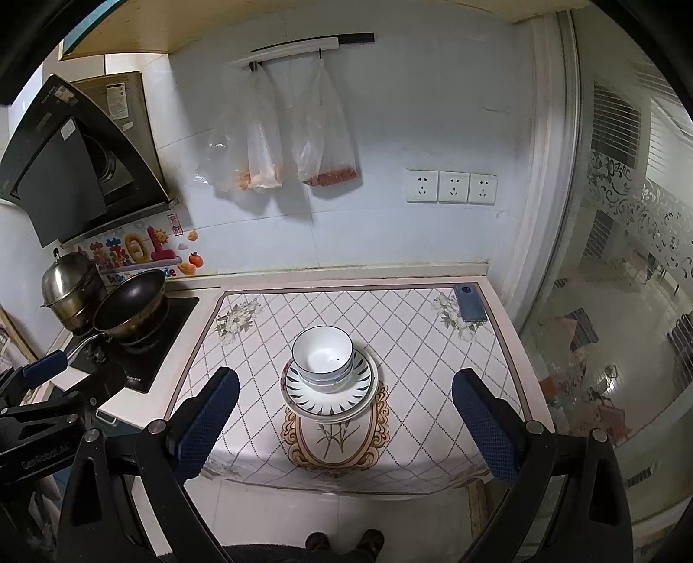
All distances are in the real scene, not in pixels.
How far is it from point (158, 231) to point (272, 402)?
709 mm

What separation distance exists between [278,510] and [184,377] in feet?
2.701

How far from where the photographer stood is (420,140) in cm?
56.8

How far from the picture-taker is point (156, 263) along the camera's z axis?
2.755ft

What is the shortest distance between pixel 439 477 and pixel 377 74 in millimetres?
916

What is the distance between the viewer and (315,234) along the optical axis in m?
0.762

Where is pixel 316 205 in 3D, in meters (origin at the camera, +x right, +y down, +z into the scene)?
(-0.079, -0.245, 0.701)

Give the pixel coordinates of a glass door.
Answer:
(628, 282)

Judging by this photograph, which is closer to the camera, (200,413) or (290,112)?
(200,413)

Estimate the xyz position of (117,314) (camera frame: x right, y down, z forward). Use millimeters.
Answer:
(-799, 70, 678)

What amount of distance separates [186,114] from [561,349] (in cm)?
126.3

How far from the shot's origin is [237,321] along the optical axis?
73.9cm

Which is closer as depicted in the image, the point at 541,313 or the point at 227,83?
the point at 227,83

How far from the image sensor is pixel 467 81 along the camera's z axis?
0.444 meters

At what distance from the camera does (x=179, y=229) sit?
748 mm

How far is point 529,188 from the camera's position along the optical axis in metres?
0.526

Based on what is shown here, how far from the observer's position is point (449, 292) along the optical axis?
764 mm

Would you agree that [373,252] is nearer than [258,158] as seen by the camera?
No
